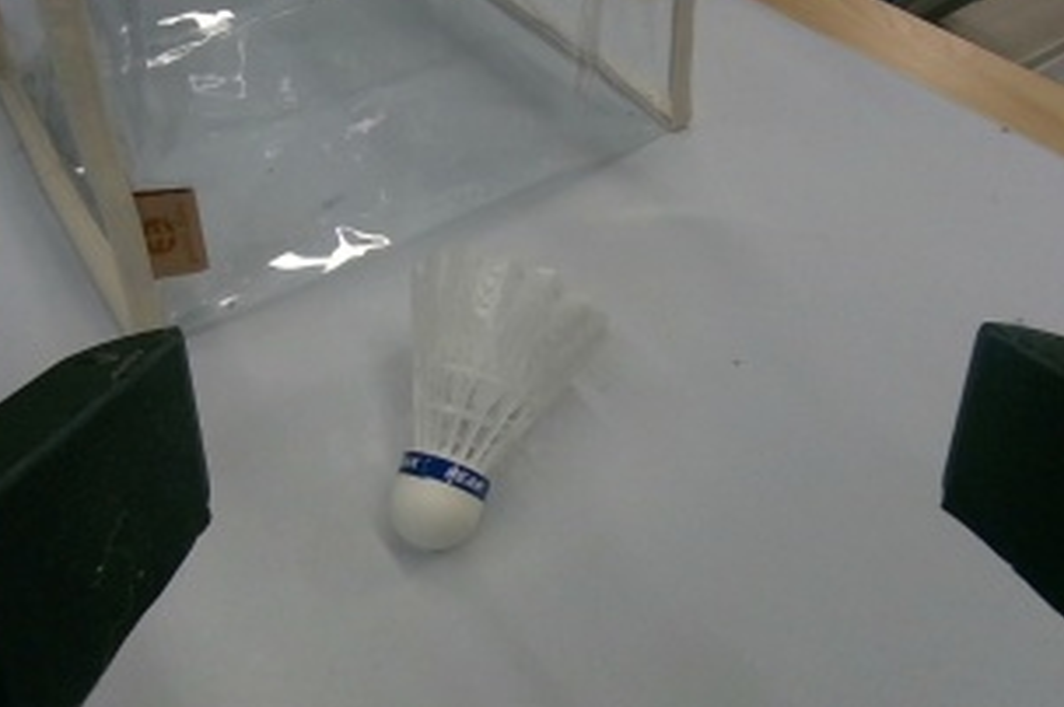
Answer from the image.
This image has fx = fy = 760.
1. How wide is the small brown tag near (169, 204) where the fingers would close on it?
0.017 metres
